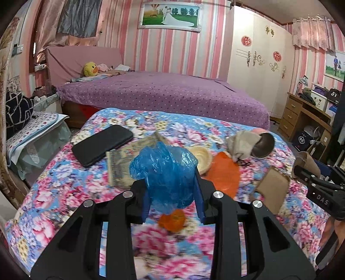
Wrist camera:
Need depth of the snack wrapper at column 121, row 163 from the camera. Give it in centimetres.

The snack wrapper at column 121, row 163 sits about 23.1cm away.

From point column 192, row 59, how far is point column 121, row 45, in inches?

Somewhere around 64.3in.

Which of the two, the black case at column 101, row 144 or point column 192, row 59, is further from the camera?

Point column 192, row 59 is more distant.

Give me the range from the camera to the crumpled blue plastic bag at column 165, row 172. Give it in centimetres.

Looks like 9.7cm.

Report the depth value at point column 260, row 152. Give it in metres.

0.318m, roughly.

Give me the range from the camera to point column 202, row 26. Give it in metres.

It's roughly 2.027m from the lens.

